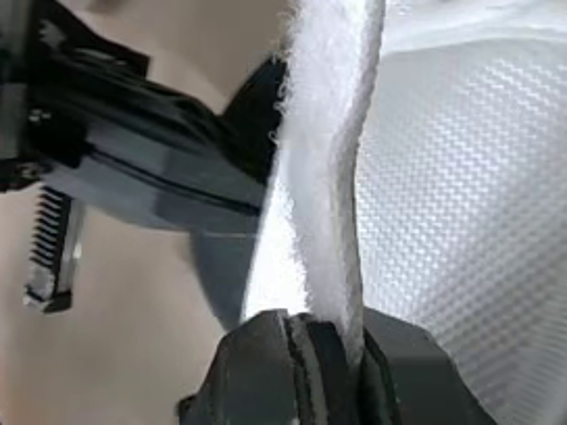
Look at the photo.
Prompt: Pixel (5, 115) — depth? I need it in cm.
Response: 18.6 centimeters, roughly.

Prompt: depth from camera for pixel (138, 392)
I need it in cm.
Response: It's roughly 27.1 centimeters from the lens.

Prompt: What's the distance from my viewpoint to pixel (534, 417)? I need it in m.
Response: Approximately 0.103 meters.

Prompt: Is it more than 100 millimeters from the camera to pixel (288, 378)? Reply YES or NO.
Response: NO

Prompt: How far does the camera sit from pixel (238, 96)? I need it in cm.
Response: 18.5 centimeters from the camera.

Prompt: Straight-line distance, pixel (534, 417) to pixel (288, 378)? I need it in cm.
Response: Looks like 4.6 centimeters.

